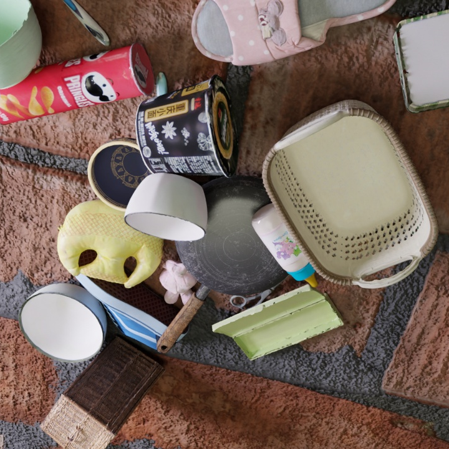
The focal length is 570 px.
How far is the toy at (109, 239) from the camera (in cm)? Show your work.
Opposite edges: (61, 224), (153, 273)
Actual span ≈ 16.5 cm
Apparent span = √((153 − 61)² + (273 − 224)²) = 104 px
Distance = focal length × actual span ÷ apparent span = 570 × 16.5 ÷ 104 = 90.4 cm
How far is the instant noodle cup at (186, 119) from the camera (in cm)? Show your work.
Opposite edges: (135, 125), (234, 125)
Actual span ≈ 13.5 cm
Apparent span = 234 − 135 = 99 px
Distance = focal length × actual span ÷ apparent span = 570 × 13.5 ÷ 99 = 77.7 cm
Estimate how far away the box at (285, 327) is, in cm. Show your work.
Opposite edges: (212, 329), (343, 323)
Actual span ≈ 22.0 cm
Apparent span = √((343 − 212)² + (329 − 323)²) = 131 px
Distance = focal length × actual span ÷ apparent span = 570 × 22.0 ÷ 131 = 95.7 cm
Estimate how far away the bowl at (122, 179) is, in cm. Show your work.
Opposite edges: (135, 140), (97, 196)
Actual span ≈ 10.3 cm
Apparent span = √((135 − 97)² + (196 − 140)²) = 68 px
Distance = focal length × actual span ÷ apparent span = 570 × 10.3 ÷ 68 = 86.3 cm
